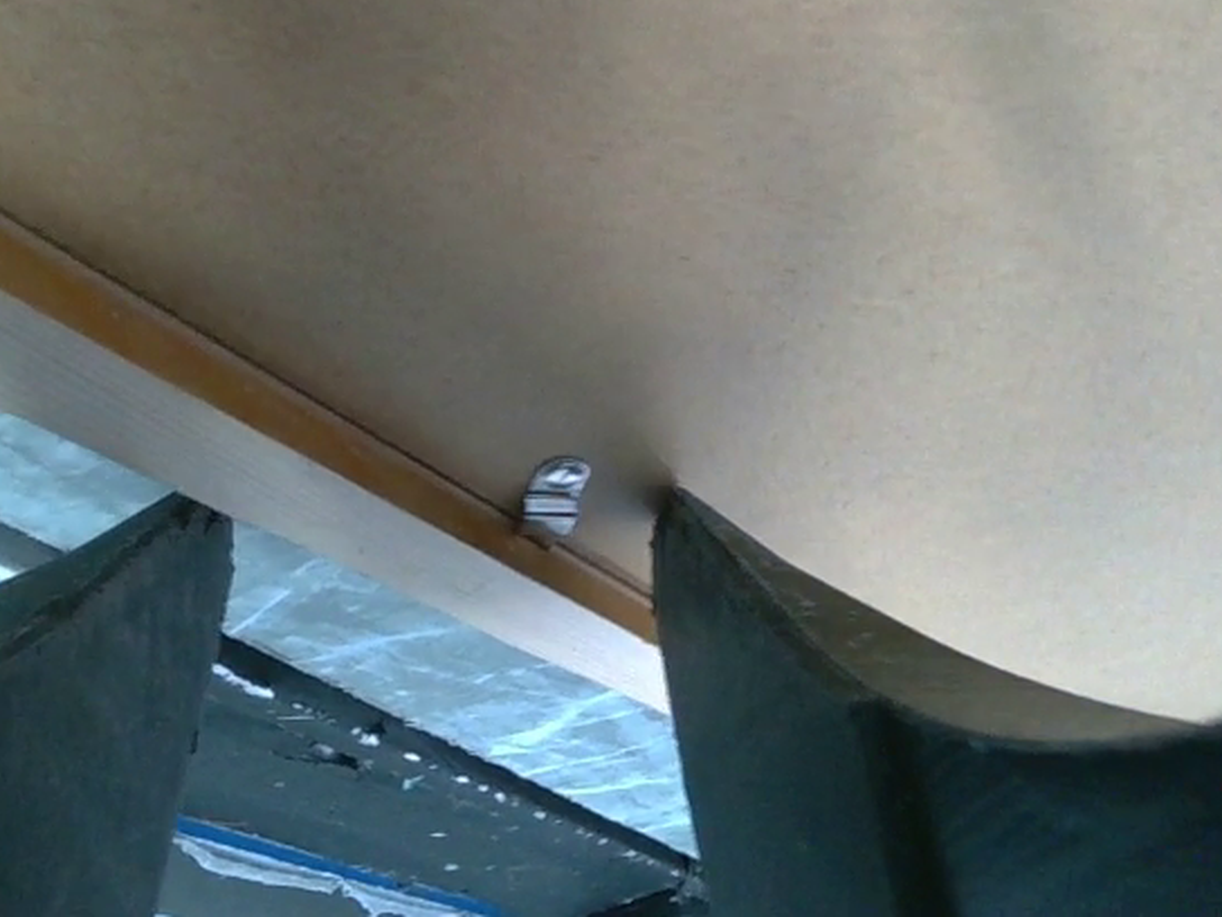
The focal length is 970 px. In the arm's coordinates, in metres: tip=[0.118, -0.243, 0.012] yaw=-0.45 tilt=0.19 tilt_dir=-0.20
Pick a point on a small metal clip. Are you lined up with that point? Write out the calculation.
Small metal clip: at (551, 500)
Going straight down, the gripper lands at: (439, 489)
Gap right in the image ≈ 0.019 m
Gap up in the image ≈ -0.009 m
Image right, in the arm's axes = (cos(yaw), sin(yaw)) = (cos(-0.45), sin(-0.45)) = (0.900, -0.435)
Image up, in the arm's axes = (-sin(yaw), cos(yaw)) = (0.435, 0.900)
Move = gap right × image right + gap up × image up = 0.019 × (0.900, -0.435) + (-0.009) × (0.435, 0.900) = (0.013, -0.016) m
Goal = tip + move = (0.118, -0.243) + (0.013, -0.016) = (0.131, -0.259) m
Length of the move = √(0.013² + (-0.016)²) = 0.021 m
Lined up (within 0.02 m)? 0.021 ≥ 0.02, so no
